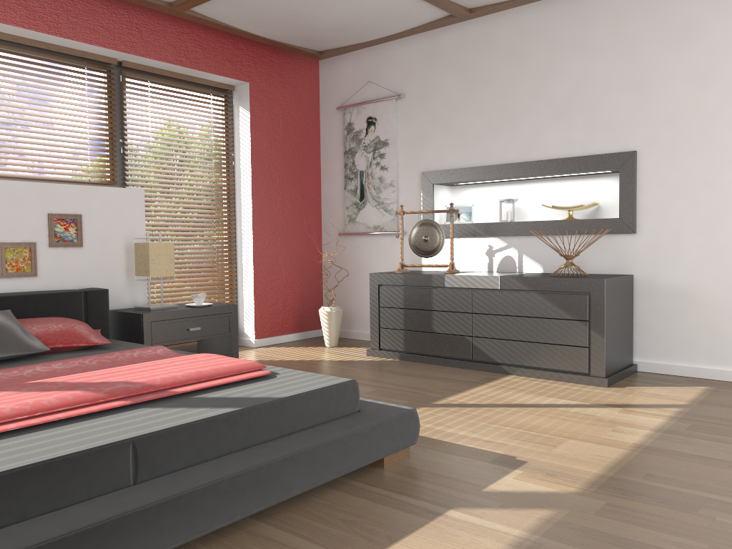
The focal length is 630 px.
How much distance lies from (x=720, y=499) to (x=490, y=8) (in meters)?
3.32

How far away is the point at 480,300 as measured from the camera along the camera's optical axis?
13.2ft

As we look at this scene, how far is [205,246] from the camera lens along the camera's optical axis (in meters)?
4.93

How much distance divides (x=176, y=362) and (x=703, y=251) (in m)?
3.02

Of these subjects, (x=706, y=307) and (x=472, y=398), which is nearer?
(x=472, y=398)

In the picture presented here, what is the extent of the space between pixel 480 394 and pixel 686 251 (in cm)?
155

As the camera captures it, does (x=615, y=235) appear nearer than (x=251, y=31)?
Yes

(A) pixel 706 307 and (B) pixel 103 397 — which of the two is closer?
(B) pixel 103 397

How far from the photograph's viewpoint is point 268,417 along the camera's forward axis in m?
2.04

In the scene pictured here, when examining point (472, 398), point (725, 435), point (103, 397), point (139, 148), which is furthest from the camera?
point (139, 148)

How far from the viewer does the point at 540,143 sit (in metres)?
4.32

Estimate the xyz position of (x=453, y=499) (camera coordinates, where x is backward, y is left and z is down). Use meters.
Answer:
(-2.02, -0.28, 0.72)

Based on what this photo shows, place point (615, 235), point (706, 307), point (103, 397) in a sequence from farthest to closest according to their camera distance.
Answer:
point (615, 235) > point (706, 307) > point (103, 397)

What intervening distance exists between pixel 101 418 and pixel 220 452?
0.36m

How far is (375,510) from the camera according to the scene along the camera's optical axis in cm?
194

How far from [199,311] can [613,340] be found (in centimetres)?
252

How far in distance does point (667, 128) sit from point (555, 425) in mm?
2081

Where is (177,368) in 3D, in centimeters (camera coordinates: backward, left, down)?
(-237, 70, 35)

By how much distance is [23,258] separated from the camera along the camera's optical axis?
3631mm

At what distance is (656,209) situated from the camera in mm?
3865

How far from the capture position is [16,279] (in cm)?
361

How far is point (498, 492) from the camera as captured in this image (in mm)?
2069

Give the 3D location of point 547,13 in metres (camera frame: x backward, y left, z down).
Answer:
(-4.25, -1.21, -1.75)
